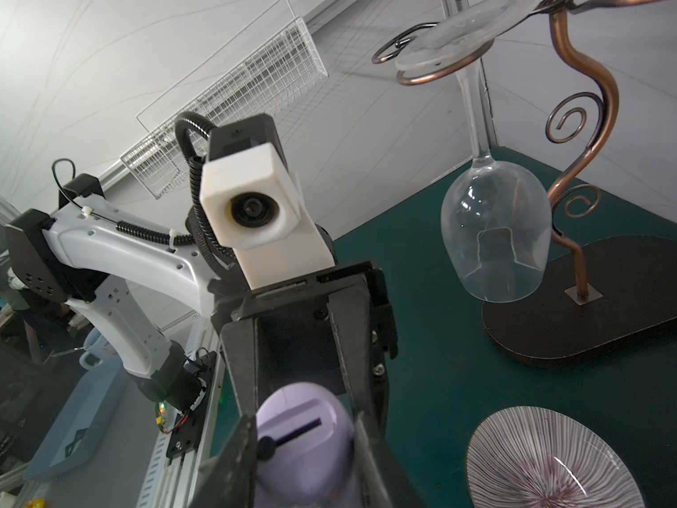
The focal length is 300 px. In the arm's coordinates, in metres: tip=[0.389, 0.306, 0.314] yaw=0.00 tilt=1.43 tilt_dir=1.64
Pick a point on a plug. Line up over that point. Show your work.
Plug: at (300, 410)
Spot straight below the gripper: (302, 433)
Gap right in the image ≈ 0.000 m
Gap up in the image ≈ 0.006 m
Image right, in the arm's axes = (cos(yaw), sin(yaw)) = (cos(0.00), sin(0.00)) = (1.000, 0.000)
Image up, in the arm's axes = (-sin(yaw), cos(yaw)) = (0.000, 1.000)
Move = gap right · image right + gap up · image up = 0.000 · (1.000, 0.000) + 0.006 · (0.000, 1.000) = (0.000, 0.006) m
New position = tip + move = (0.389, 0.306) + (0.000, 0.006) = (0.389, 0.312) m
Length of the move = √(0.000² + 0.006²) = 0.006 m
Lined up before moving (within 0.02 m)? 0.006 < 0.02, so yes
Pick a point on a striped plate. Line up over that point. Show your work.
Striped plate: at (549, 476)
Spot straight below the gripper: (302, 433)
Gap right in the image ≈ 0.103 m
Gap up in the image ≈ 0.067 m (measured parallel to the ground, though from here the point appears below the landing spot)
Image right, in the arm's axes = (cos(yaw), sin(yaw)) = (cos(0.00), sin(0.00)) = (1.000, 0.000)
Image up, in the arm's axes = (-sin(yaw), cos(yaw)) = (0.000, 1.000)
Move = gap right · image right + gap up · image up = 0.103 · (1.000, 0.000) + 0.067 · (0.000, 1.000) = (0.103, 0.067) m
New position = tip + move = (0.389, 0.306) + (0.103, 0.067) = (0.492, 0.373) m
Length of the move = √(0.103² + 0.067²) = 0.123 m
Lined up before moving (within 0.02 m)? 0.123 ≥ 0.02, so no
